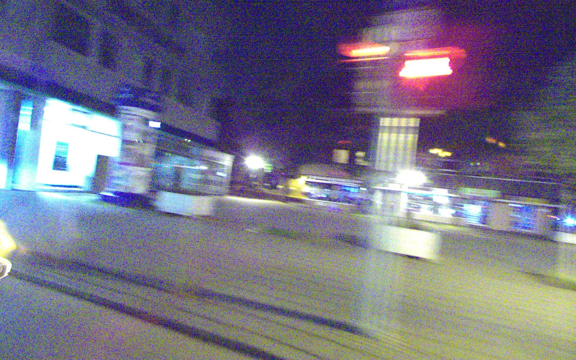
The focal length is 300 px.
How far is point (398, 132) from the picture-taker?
10.1 feet

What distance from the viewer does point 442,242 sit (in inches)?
470

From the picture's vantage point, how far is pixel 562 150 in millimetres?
6710

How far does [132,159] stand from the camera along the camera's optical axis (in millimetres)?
10458

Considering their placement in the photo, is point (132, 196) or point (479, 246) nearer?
point (132, 196)

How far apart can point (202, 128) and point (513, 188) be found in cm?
2628

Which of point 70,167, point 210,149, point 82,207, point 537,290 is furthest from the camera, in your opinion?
point 210,149

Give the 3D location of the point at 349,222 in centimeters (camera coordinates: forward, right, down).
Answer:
(1586, 321, 176)

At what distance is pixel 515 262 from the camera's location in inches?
356

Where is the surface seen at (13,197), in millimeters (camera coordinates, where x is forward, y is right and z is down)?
(9179, -8553, 289)

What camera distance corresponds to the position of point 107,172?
14.1 m

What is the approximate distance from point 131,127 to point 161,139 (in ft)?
24.3

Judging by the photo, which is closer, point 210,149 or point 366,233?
point 366,233

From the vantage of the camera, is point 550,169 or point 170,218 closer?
point 550,169

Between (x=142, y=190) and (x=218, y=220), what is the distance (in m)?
3.25

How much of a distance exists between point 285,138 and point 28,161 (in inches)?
716

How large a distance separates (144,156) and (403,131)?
1000 cm

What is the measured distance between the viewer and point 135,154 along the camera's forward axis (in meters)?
10.5

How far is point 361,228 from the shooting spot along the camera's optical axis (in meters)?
13.4

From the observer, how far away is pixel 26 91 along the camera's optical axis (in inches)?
401

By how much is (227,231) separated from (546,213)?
29.9 m

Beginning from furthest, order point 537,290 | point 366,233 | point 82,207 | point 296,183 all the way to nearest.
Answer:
point 296,183 > point 366,233 > point 82,207 > point 537,290

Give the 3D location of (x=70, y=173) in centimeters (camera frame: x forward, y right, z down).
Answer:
(1301, -964, -61)
